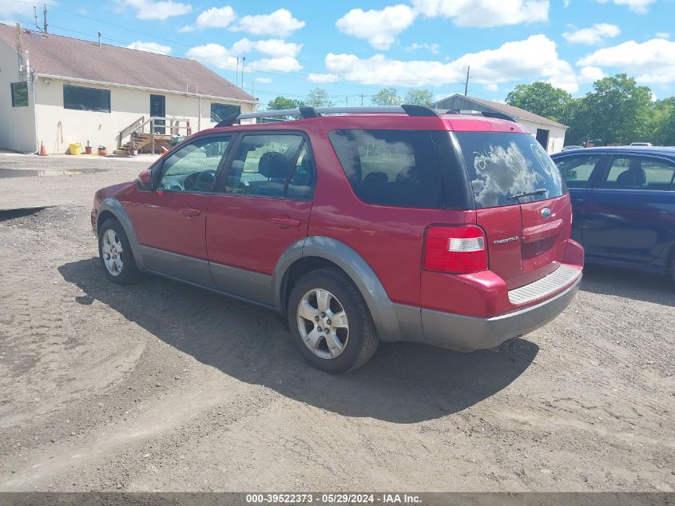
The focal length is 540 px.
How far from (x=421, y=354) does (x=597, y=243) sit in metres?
3.36

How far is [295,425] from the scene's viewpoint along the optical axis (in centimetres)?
332

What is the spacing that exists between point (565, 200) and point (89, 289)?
4.74m

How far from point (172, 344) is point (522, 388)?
277 centimetres

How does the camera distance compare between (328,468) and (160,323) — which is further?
(160,323)

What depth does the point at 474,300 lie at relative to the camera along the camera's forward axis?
323 centimetres

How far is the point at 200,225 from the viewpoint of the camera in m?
4.75

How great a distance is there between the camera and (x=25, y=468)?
2852 mm

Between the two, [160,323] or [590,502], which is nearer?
[590,502]

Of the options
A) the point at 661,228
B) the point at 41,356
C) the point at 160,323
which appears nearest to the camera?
the point at 41,356

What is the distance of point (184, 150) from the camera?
17.1 feet

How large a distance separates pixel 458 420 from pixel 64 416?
2479mm

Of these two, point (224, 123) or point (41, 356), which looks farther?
point (224, 123)

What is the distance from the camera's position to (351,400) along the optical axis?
12.0 ft

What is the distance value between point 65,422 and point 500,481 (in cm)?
258

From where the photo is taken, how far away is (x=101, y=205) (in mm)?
5945

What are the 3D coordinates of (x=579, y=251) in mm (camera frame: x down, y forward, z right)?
(-13, 4430, 1998)

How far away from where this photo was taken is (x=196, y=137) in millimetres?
5105

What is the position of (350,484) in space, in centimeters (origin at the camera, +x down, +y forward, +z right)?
(120, 278, 7)

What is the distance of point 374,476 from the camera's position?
112 inches

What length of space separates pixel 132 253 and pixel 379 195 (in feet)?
10.5

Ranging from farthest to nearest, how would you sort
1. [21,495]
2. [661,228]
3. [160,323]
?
[661,228] → [160,323] → [21,495]

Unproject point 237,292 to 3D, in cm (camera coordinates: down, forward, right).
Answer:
(33, 459, -85)
